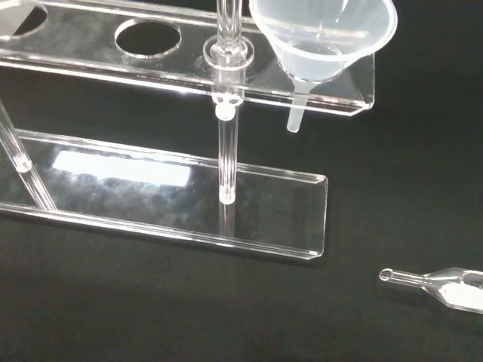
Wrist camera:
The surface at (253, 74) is 18.2 cm above the work surface.
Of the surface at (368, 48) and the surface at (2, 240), the surface at (2, 240) is lower.
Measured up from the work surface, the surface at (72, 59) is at 18.4 cm.
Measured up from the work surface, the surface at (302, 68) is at 19.9 cm.
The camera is 38.4 cm above the work surface.
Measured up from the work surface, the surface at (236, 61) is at 18.4 cm.
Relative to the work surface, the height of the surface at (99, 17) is 18.8 cm.
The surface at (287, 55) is 20.9 cm above the work surface.
